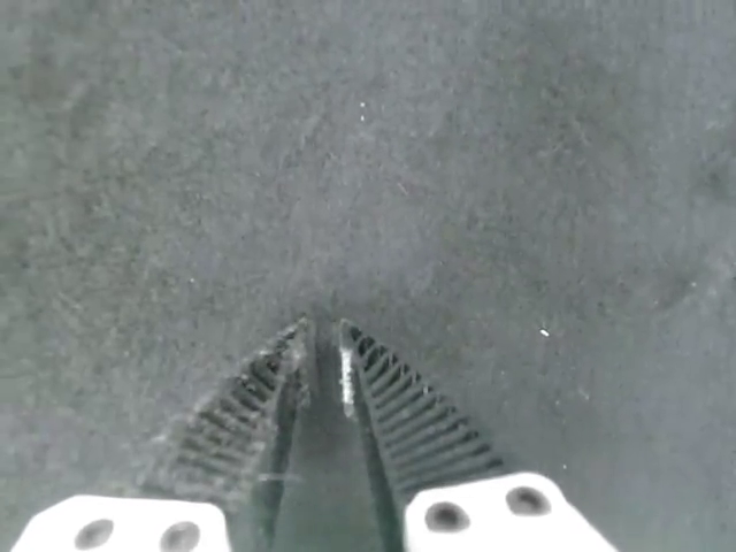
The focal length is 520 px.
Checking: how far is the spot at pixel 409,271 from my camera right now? 13.5 cm
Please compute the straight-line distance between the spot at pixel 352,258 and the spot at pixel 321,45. 5.3 cm
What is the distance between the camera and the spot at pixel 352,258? 13.1 cm
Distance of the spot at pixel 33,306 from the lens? 11.6 cm
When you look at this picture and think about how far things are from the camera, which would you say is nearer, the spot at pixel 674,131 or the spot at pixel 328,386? The spot at pixel 328,386
